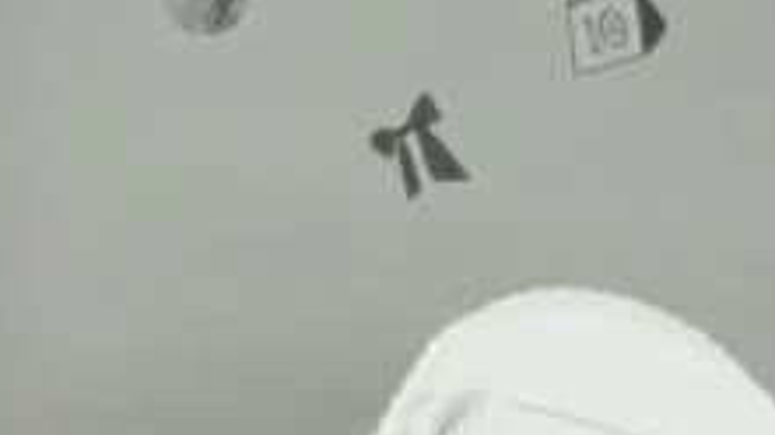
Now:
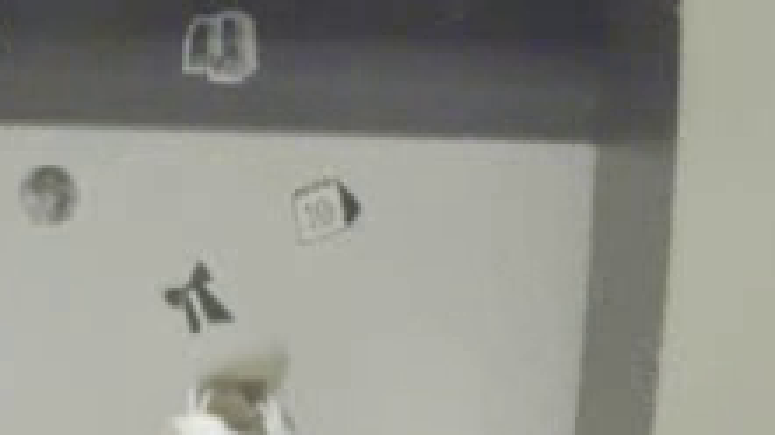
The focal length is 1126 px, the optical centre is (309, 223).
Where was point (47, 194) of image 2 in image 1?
out of view
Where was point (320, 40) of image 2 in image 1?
out of view
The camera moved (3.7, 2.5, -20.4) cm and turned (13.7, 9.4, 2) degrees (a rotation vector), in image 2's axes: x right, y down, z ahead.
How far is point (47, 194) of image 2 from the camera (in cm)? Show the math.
Same point in image 1: out of view, so can't triangulate
Estimated depth ≈ 66.0 cm
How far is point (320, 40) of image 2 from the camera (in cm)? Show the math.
Same point in image 1: out of view, so can't triangulate
Estimated depth ≈ 64.4 cm
